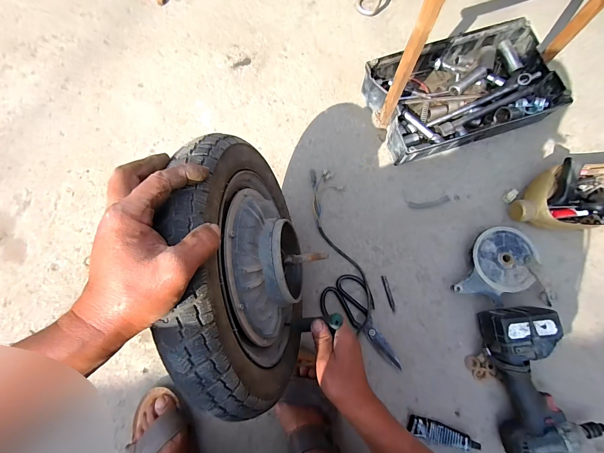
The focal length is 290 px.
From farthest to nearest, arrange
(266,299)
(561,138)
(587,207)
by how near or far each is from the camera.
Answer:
(561,138) > (587,207) > (266,299)

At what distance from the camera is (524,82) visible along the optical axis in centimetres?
56.2

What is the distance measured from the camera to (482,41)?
605 mm

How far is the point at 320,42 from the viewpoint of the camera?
2.232 feet

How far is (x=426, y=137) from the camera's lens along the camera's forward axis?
60.0 cm

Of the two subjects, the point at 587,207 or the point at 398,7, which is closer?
the point at 587,207

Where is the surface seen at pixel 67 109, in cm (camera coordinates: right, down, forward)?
(-53.5, -26.6, 65.5)

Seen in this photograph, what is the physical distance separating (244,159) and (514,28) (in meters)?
0.646

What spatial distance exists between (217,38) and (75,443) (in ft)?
2.832

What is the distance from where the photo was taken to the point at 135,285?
0.650 ft

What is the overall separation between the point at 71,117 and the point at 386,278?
779mm

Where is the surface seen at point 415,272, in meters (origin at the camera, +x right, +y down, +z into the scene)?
(0.229, 0.093, 0.578)

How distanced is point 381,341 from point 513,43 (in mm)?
676

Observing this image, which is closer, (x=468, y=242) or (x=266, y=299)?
(x=266, y=299)

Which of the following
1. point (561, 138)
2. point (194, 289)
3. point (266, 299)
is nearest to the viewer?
point (194, 289)

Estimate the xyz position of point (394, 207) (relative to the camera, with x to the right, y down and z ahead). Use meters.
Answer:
(0.195, -0.041, 0.604)

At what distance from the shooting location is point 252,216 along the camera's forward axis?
0.353m

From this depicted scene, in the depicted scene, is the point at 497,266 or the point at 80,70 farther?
the point at 80,70

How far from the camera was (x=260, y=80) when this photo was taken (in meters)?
0.666

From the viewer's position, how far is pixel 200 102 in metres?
0.657

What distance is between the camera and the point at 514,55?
23.78 inches

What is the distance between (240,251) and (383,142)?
45.3 centimetres

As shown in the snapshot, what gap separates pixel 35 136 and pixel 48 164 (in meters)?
0.076
